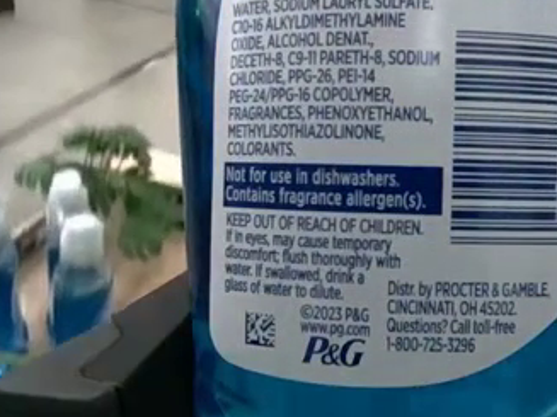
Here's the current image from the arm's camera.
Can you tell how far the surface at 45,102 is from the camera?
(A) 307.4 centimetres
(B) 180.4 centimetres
A
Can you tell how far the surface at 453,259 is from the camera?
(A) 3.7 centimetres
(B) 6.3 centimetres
B
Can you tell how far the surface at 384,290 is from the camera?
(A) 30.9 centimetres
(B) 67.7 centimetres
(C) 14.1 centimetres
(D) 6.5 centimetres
D
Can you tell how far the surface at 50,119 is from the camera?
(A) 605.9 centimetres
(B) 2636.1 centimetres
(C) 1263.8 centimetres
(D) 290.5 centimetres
D
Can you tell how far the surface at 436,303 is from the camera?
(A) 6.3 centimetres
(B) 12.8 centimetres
A
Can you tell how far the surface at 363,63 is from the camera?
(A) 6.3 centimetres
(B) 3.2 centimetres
A
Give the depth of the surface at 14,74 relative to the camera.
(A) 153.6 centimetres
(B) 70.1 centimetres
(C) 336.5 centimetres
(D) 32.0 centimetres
C
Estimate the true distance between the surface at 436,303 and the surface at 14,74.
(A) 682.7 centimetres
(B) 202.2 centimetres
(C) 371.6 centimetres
C
